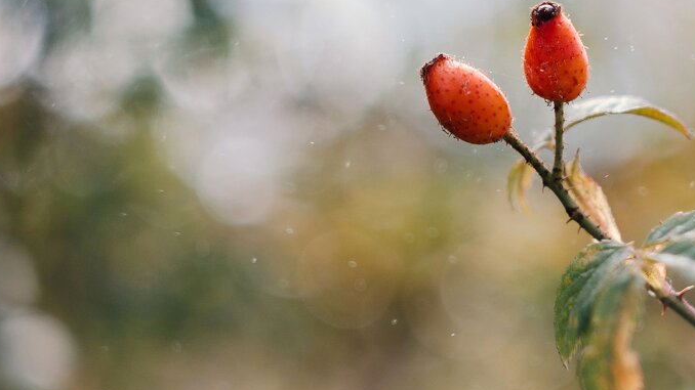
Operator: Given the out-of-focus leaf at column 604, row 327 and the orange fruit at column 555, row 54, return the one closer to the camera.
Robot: The out-of-focus leaf.
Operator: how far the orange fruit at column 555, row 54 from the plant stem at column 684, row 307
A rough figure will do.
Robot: 5 cm.
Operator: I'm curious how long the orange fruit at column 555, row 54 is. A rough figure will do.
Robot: 2 cm.
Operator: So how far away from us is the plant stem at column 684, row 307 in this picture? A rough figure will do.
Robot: 22 cm.
